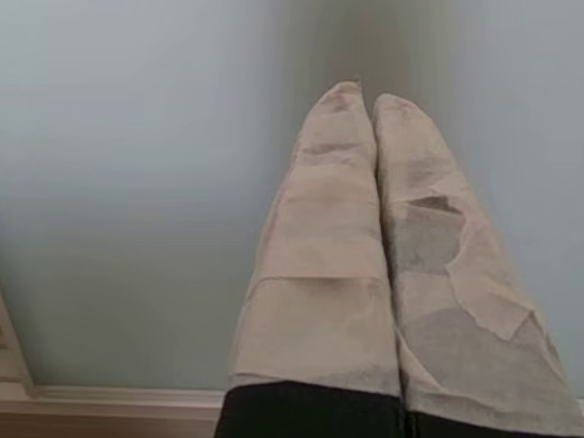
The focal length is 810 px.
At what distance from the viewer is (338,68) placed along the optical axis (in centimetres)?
56.3

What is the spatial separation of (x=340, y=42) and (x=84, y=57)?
181mm

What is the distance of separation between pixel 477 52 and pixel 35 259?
0.411 m

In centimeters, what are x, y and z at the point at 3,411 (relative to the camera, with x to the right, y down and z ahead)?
(-29.9, 19.7, 84.9)

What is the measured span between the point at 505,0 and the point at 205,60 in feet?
0.682

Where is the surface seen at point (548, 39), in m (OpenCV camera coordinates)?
(0.174, -0.123, 0.542)

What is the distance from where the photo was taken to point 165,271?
71.2 centimetres

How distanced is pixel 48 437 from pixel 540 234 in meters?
0.570

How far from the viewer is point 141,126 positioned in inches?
23.80

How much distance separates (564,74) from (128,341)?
0.468m

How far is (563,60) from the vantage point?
552 millimetres

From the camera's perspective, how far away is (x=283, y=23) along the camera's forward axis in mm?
540

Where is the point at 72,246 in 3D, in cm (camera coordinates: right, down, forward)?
(-18.8, 2.2, 69.4)

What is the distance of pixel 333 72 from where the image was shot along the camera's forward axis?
565 mm

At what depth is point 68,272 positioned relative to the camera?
28.23 inches

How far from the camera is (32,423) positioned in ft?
2.863

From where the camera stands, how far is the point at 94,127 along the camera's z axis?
0.606m
